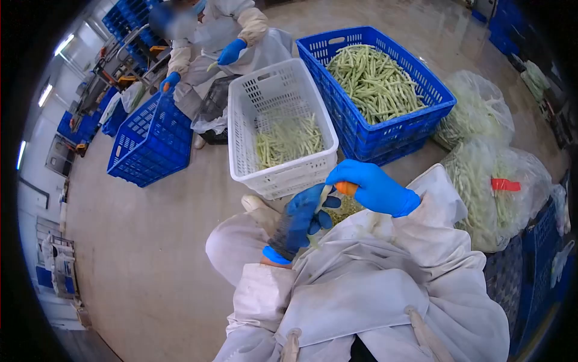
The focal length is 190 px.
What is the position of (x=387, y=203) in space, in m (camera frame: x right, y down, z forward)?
(0.137, 0.019, 0.271)

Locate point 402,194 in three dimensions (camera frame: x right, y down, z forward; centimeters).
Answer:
(16.1, 0.5, 26.3)

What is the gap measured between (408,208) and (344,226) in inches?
16.00

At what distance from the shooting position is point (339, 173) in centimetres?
30.2

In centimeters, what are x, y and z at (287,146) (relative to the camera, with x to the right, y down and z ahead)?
(-7.6, -24.2, 100.1)

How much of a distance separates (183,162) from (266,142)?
2.221 ft

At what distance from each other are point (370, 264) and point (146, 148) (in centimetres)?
132.3

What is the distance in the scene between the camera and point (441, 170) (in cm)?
38.3

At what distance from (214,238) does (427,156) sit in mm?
1133

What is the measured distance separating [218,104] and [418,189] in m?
1.277

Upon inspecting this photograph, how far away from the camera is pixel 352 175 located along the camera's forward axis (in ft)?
0.930

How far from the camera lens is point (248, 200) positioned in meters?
0.895

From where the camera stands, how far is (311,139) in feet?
3.141

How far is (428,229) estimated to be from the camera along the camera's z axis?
22.9cm

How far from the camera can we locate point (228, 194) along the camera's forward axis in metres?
0.993

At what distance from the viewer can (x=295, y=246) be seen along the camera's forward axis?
1.082 feet

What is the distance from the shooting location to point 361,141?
2.010 feet
